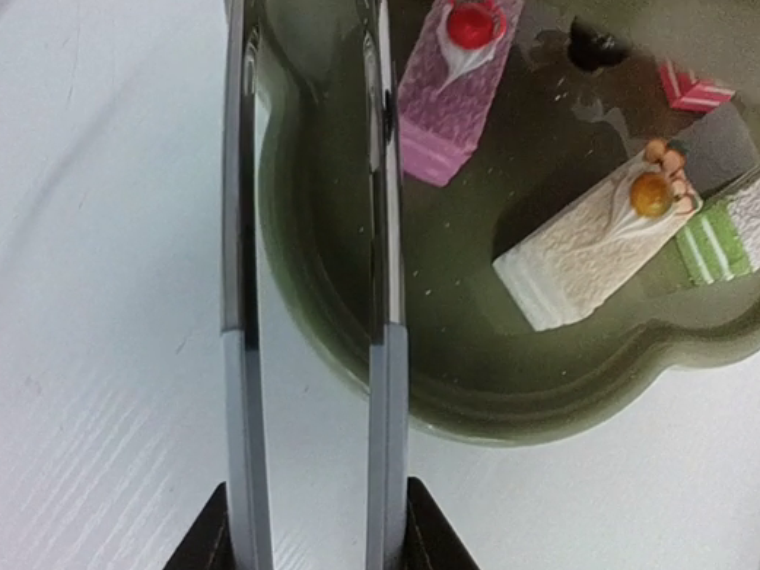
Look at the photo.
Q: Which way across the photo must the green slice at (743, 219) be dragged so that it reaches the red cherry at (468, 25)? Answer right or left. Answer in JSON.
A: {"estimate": "left"}
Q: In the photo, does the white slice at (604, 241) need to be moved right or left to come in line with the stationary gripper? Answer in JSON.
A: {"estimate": "left"}
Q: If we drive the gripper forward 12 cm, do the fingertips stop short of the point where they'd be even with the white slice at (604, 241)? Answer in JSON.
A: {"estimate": false}
